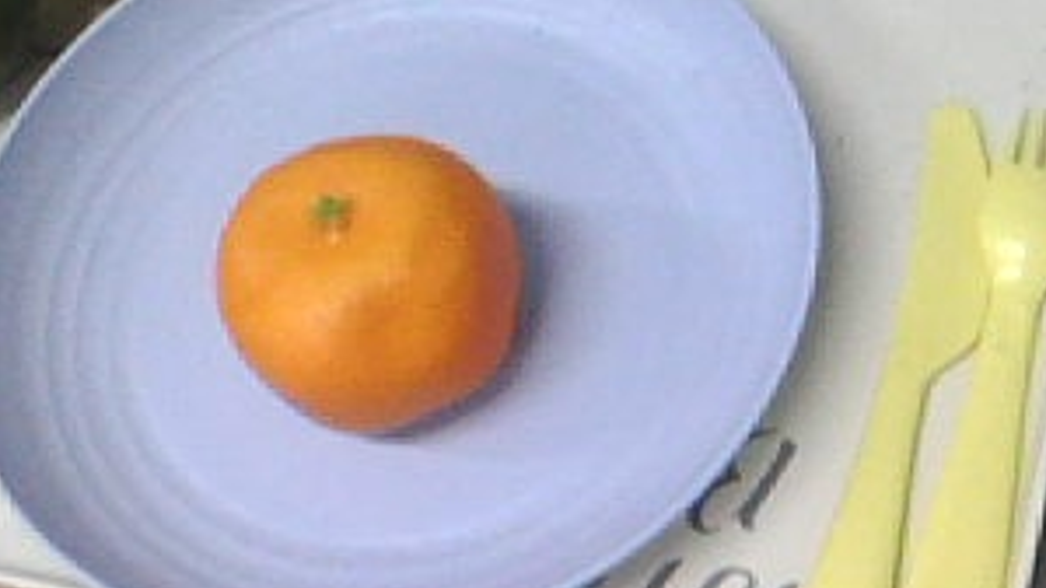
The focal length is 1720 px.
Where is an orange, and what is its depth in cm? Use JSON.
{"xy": [372, 260], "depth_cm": 39.9}
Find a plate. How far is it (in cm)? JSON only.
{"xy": [505, 22], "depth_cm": 49.5}
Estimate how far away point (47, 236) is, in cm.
47.5
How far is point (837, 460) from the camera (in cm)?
42.9
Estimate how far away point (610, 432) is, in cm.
44.0
